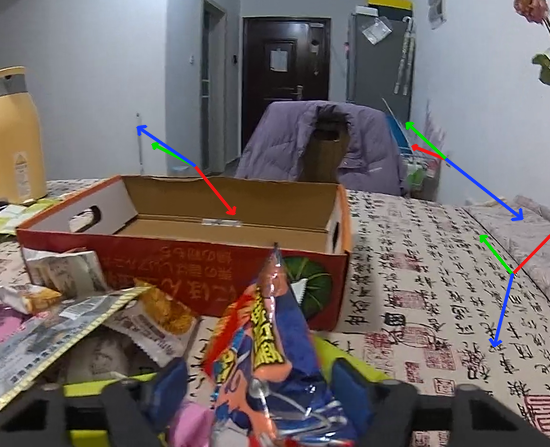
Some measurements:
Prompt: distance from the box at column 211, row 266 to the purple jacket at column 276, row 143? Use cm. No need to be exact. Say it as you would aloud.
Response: one hundred five centimetres

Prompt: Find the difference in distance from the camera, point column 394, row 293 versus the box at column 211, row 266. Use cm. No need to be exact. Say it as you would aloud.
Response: seven centimetres

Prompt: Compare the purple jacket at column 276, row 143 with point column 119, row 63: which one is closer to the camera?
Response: the purple jacket at column 276, row 143

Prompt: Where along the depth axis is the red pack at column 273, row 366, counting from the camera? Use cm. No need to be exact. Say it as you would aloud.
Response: twelve centimetres

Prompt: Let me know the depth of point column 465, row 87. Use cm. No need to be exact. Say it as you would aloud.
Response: one hundred fifty-three centimetres

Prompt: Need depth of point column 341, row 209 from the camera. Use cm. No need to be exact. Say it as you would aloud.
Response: thirty-nine centimetres

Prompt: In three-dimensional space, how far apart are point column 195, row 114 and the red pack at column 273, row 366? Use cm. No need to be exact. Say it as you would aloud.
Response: three hundred sixty centimetres

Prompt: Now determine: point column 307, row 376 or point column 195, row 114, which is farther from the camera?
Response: point column 195, row 114

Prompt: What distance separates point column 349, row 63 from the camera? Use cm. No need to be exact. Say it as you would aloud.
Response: two hundred ninety centimetres

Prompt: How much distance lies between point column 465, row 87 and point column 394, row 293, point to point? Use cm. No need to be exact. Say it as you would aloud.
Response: one hundred sixty-six centimetres

